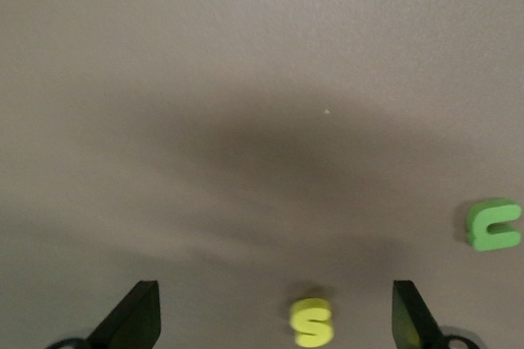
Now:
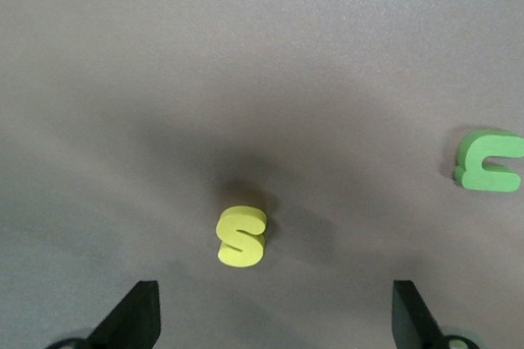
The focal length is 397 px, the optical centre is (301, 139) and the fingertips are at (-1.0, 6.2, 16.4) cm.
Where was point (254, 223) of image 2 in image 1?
[320, 312]
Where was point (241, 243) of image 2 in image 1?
[313, 329]
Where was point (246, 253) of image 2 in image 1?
[319, 336]
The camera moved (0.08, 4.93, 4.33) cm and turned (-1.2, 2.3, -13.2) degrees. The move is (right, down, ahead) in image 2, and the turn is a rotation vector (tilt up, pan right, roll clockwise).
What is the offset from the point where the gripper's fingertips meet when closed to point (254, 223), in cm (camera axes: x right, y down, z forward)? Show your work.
Match in image 1: (320, 312)
Lens distortion: small
Corrected for the turn = (320, 312) rotated by (1.2, -2.3, 13.2) degrees = (265, 300)
Shift in y = 300 - 223 = 77 px
Pixels from centre = 300 - 139 = 161 px
Depth = (focal length * move down - pixels from centre * move ahead) / shift = (397 * 4.93 - 161 * 4.33) / 77 = (1957.21 - 697.13) / 77 = 1260.08 / 77 = 16.4 cm
Right of the camera = (x - centre x) * depth / focal length = (254 - 301) * 16.4 / 397 = -1.9 cm
Down from the camera = (y - centre y) * depth / focal length = (223 - 139) * 16.4 / 397 = 3.5 cm
From the fingertips = (right, down, depth) - fingertips = (-1.9, 3.5, 16.4) - (-1.0, 6.2, 16.4) = (-0.9, -2.7, 0.0) cm
Is that point where the fingertips would close? no
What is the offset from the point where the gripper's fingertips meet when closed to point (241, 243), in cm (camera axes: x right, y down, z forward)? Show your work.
Match in image 1: (313, 329)
Lens distortion: small
Corrected for the turn = (313, 329) rotated by (1.2, -2.3, 13.2) degrees = (255, 315)
Shift in y = 315 - 243 = 72 px
Pixels from centre = 315 - 139 = 176 px
Depth = (focal length * move down - pixels from centre * move ahead) / shift = (397 * 4.93 - 176 * 4.33) / 72 = (1957.21 - 762.08) / 72 = 1195.13 / 72 = 16.6 cm
Right of the camera = (x - centre x) * depth / focal length = (241 - 301) * 16.6 / 397 = -2.5 cm
Down from the camera = (y - centre y) * depth / focal length = (243 - 139) * 16.6 / 397 = 4.3 cm
From the fingertips = (right, down, depth) - fingertips = (-2.5, 4.3, 16.6) - (-1.0, 6.2, 16.4) = (-1.5, -1.9, 0.2) cm
Is that point where the fingertips would close? no
